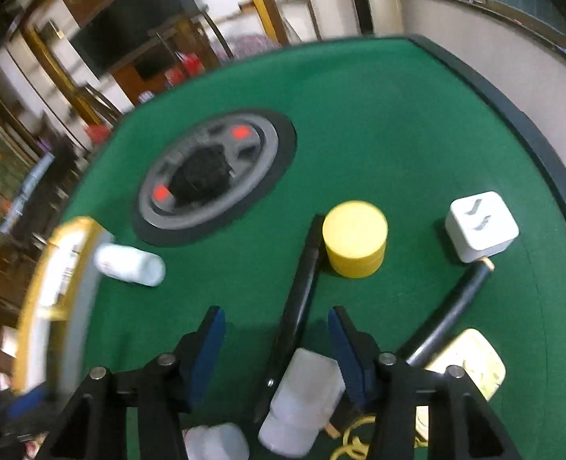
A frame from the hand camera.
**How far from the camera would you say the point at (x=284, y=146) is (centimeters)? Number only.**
25

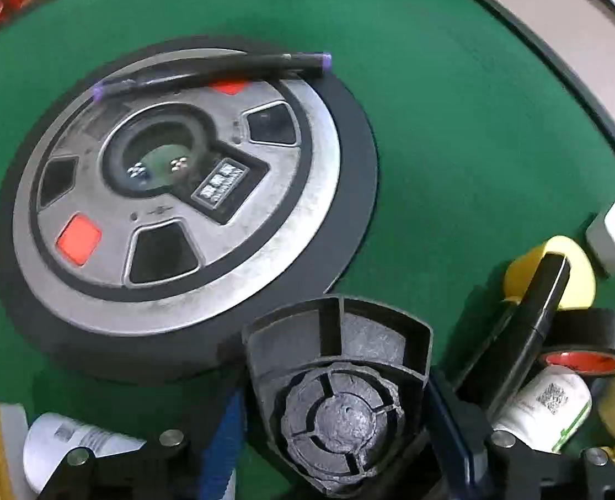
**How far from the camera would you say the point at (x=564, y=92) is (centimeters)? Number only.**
28

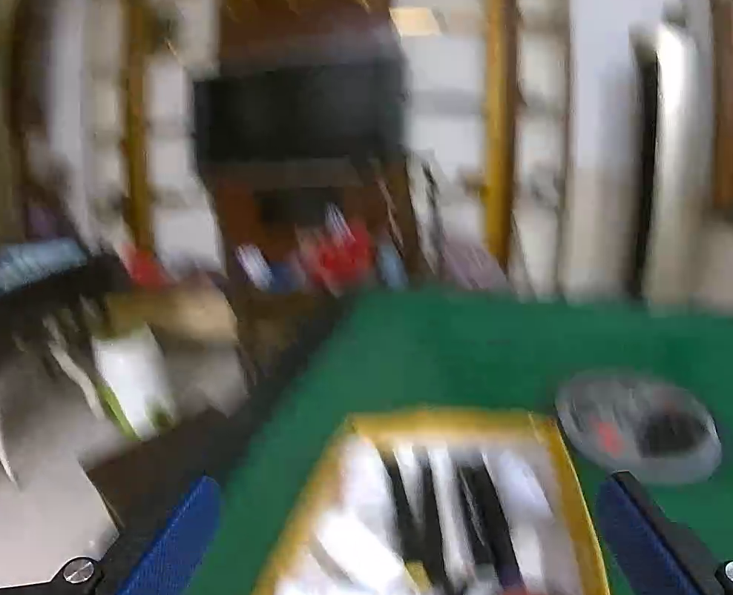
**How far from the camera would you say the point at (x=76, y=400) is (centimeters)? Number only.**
193

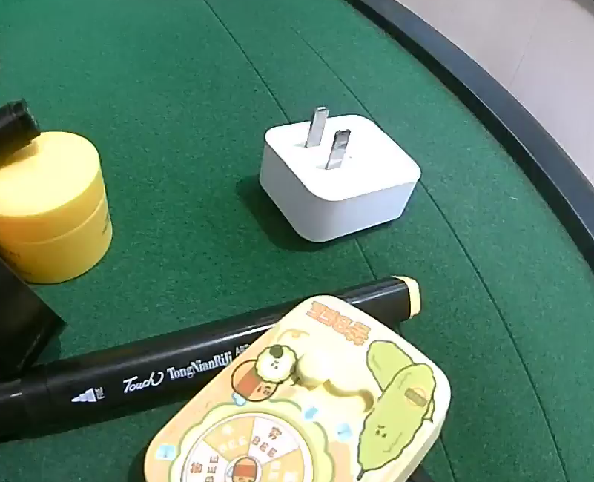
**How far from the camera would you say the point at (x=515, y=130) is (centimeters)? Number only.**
27

